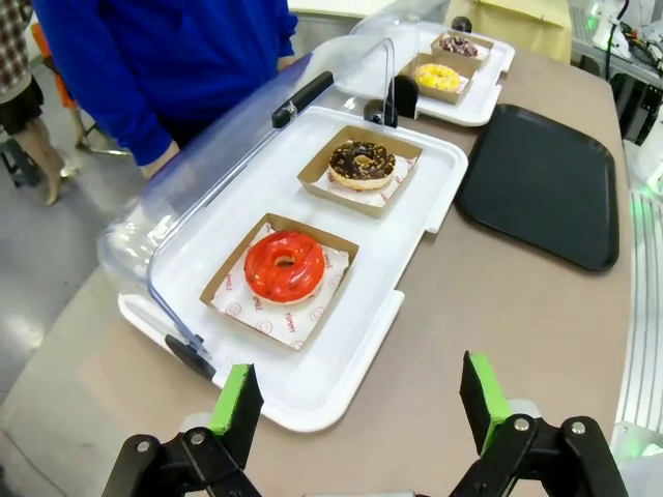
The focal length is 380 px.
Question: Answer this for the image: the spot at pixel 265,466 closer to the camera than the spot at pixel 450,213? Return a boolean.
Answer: true

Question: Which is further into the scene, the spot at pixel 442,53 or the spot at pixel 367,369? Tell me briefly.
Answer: The spot at pixel 442,53 lies farther out.

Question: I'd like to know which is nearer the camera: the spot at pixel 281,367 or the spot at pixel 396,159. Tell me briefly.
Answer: That would be the spot at pixel 281,367.

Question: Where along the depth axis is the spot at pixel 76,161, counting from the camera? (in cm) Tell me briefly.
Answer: I'd say 229.2cm.

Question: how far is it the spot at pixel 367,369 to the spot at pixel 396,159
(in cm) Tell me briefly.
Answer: That's roughly 32.0cm.

